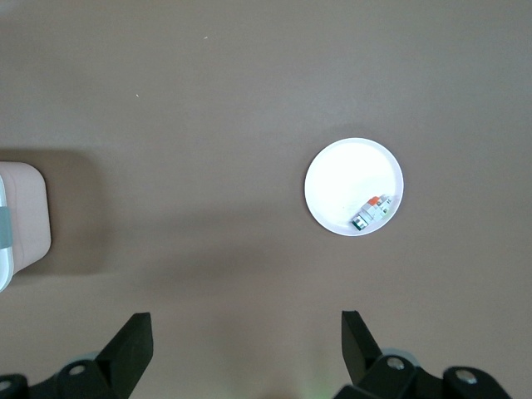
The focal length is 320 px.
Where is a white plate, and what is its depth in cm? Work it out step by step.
Position in the image: (353, 170)
Endpoints: (305, 187), (403, 187)
Size in pixels = 403 - 305 = 98 px
Physical size ≈ 18.3 cm
Depth = focal length × physical size / size in pixels = 320 × 18.3 / 98 = 59.8 cm
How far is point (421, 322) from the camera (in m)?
0.651
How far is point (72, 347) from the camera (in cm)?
68.3
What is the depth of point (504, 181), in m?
0.606
